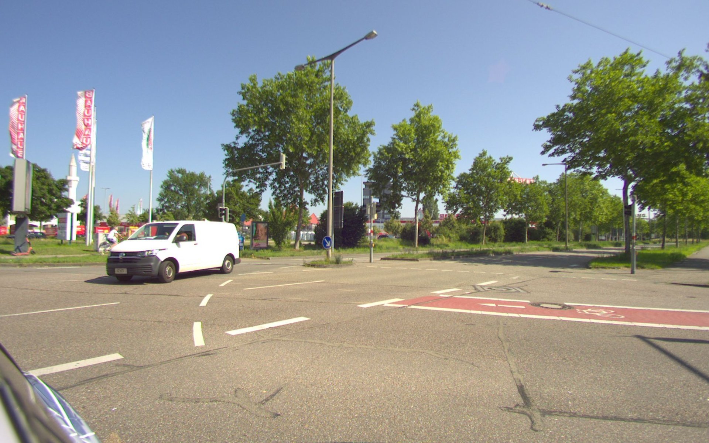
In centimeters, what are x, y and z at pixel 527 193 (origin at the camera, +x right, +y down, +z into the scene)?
(2734, -389, 5637)

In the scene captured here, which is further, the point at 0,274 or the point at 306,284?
the point at 0,274

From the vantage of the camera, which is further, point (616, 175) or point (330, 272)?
point (616, 175)

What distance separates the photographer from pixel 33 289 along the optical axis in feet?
34.4

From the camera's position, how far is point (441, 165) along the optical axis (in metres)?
32.9

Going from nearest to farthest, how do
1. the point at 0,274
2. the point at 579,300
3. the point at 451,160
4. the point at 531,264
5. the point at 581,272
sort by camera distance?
the point at 579,300, the point at 0,274, the point at 581,272, the point at 531,264, the point at 451,160

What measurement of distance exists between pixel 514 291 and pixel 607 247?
52.6 metres

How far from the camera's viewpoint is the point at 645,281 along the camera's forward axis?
606 inches

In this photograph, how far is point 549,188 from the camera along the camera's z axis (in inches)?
2676

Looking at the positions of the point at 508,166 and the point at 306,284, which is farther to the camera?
the point at 508,166

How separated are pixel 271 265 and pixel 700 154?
23169 mm

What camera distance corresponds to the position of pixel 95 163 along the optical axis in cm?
3183

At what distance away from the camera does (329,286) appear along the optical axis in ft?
39.5

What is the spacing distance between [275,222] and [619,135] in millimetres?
26682

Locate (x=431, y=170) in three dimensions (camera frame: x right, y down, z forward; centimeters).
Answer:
(847, -504, 3799)

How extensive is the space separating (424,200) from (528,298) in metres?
27.5

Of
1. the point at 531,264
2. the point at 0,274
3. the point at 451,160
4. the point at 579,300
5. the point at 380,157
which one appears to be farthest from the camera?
the point at 380,157

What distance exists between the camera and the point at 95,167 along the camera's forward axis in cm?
3182

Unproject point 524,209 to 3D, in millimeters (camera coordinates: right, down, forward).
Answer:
(27238, -1599, 57016)

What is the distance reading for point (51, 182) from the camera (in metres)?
40.8

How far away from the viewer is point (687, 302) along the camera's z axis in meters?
9.98

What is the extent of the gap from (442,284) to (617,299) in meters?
5.01

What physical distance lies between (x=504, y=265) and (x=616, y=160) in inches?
322
